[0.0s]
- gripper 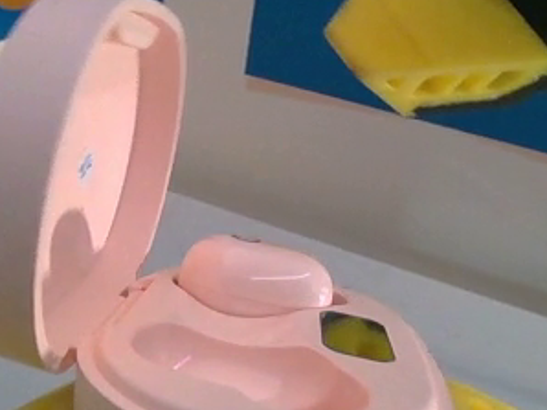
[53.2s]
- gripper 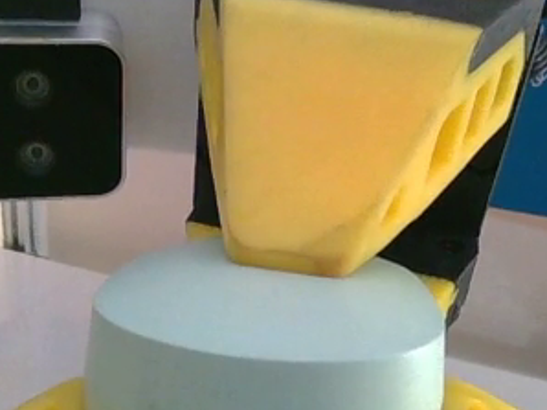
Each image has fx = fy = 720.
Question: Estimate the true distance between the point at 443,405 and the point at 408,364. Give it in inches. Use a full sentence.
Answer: The point at 443,405 and the point at 408,364 sit about 0.5in from each other.

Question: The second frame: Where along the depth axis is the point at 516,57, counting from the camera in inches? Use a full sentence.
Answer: From the lens, the point at 516,57 is about 4.4in away.

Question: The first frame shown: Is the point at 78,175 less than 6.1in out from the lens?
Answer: Yes

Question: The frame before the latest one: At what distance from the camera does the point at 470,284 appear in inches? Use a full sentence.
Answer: The point at 470,284 sits 30.3in from the camera.

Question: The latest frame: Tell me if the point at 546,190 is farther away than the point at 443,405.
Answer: Yes

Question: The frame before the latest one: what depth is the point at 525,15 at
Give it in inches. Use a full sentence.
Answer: The point at 525,15 is at a depth of 7.2in.

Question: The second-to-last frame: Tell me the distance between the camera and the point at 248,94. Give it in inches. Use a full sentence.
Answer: Relative to the camera, the point at 248,94 sits at a depth of 31.4in.

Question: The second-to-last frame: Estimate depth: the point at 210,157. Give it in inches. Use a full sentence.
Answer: The range from the camera to the point at 210,157 is 33.3in.

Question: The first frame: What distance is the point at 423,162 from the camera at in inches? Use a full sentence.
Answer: The point at 423,162 sits 29.3in from the camera.

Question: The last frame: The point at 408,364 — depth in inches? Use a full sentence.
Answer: The distance between the lens and the point at 408,364 is 2.8in.

